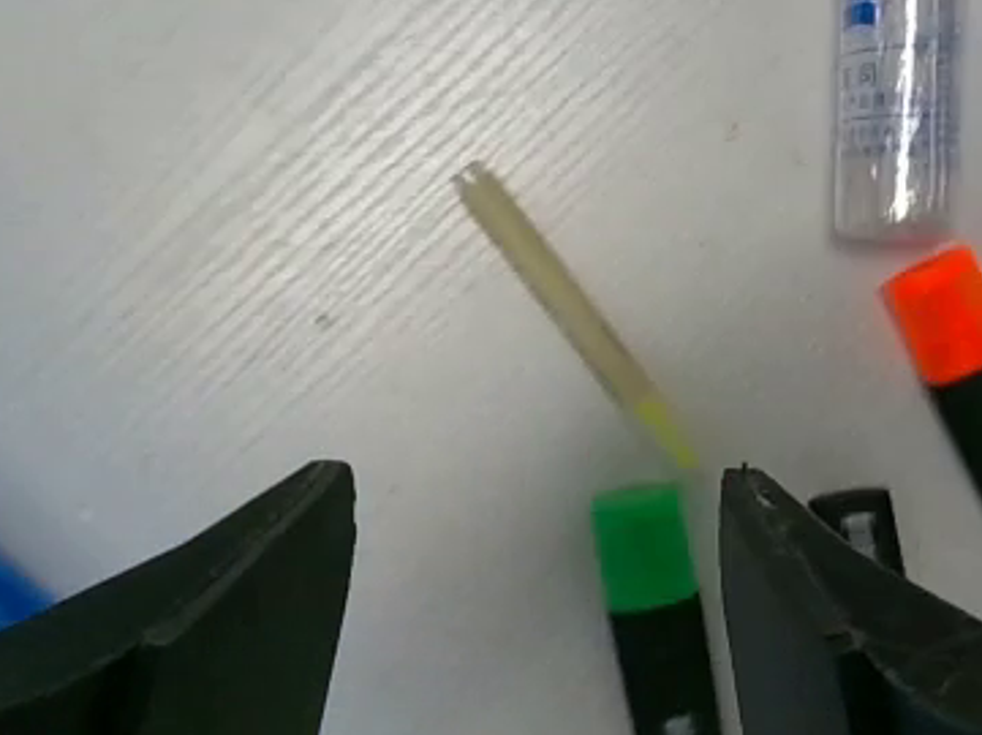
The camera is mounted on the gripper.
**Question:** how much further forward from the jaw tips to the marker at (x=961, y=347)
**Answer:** roughly 11.2 cm

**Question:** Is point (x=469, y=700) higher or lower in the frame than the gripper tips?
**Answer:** lower

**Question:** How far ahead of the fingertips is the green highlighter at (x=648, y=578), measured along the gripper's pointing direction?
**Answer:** roughly 6.4 cm

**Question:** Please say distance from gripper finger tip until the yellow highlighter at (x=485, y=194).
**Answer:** roughly 16.3 cm

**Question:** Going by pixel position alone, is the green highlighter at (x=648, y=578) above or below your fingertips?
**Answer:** below

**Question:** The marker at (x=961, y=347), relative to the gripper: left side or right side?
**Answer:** right

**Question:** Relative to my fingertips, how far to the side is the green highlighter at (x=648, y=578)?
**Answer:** 2.7 cm to the right

